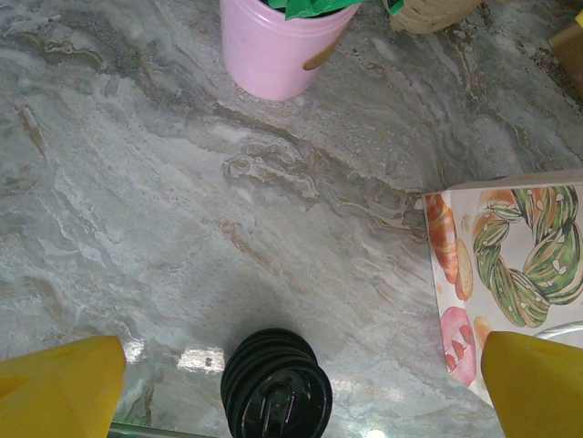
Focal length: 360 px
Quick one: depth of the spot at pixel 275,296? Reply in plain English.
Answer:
The depth is 378 millimetres.
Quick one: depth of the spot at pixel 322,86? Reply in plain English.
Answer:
The depth is 386 millimetres.
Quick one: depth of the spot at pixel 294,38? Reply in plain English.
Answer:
The depth is 248 millimetres.
